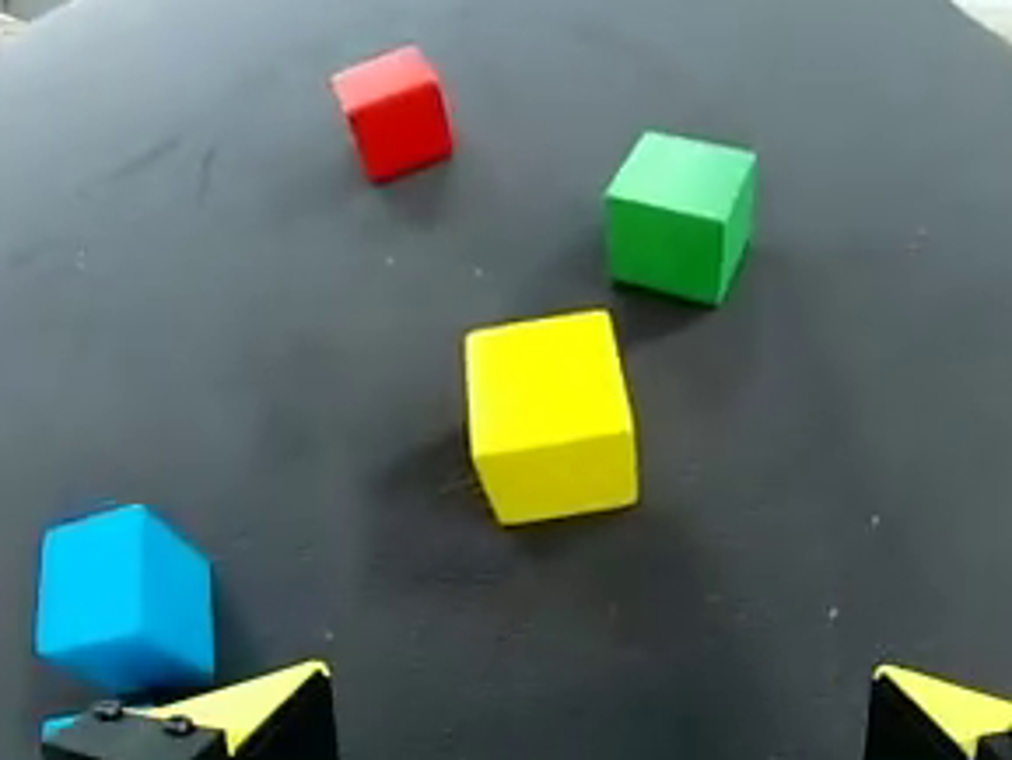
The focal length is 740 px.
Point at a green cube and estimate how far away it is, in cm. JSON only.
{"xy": [677, 208], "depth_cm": 16.6}
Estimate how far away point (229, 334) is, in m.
0.198
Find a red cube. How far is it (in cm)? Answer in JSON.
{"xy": [397, 103], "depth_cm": 20.8}
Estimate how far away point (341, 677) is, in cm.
14.1
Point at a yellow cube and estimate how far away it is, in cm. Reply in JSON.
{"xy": [551, 418], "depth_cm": 13.7}
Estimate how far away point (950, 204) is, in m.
0.206
